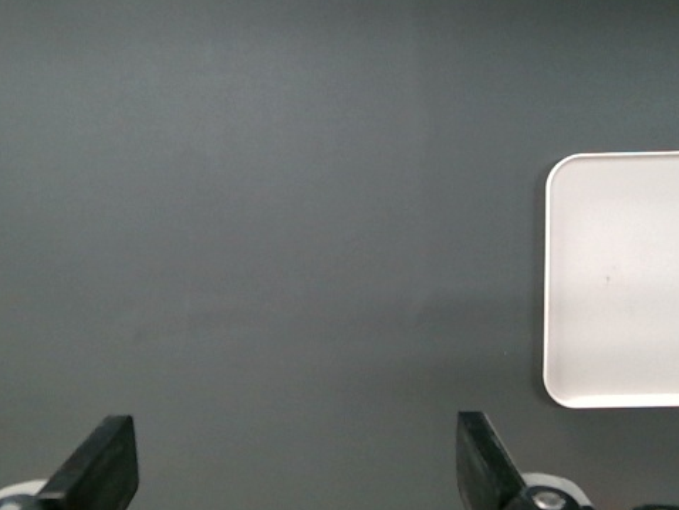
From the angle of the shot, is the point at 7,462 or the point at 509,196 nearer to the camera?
the point at 509,196

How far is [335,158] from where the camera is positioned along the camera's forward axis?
559 mm

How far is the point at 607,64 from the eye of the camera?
0.545 metres

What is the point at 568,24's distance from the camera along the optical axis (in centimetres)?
53.9

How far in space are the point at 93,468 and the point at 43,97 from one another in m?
0.537

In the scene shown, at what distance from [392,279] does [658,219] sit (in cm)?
27.9

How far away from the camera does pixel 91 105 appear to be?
552 mm

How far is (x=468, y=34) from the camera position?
54.1cm

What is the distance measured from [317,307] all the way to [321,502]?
0.717 feet

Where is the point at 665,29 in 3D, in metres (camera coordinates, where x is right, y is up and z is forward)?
(0.322, 0.224, 0.540)

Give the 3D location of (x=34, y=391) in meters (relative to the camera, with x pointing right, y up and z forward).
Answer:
(-0.331, -0.148, 0.595)

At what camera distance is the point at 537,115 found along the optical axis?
552mm

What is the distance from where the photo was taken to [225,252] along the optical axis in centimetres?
57.3

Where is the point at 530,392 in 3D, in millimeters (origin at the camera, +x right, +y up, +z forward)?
(203, -146, 592)

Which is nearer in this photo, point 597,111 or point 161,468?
point 597,111

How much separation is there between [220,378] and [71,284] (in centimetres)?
18.7

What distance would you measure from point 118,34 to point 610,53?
492mm

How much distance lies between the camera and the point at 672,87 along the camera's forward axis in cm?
54.8

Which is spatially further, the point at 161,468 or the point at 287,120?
the point at 161,468

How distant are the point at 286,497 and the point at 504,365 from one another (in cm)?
27.8

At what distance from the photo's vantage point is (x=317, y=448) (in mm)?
602
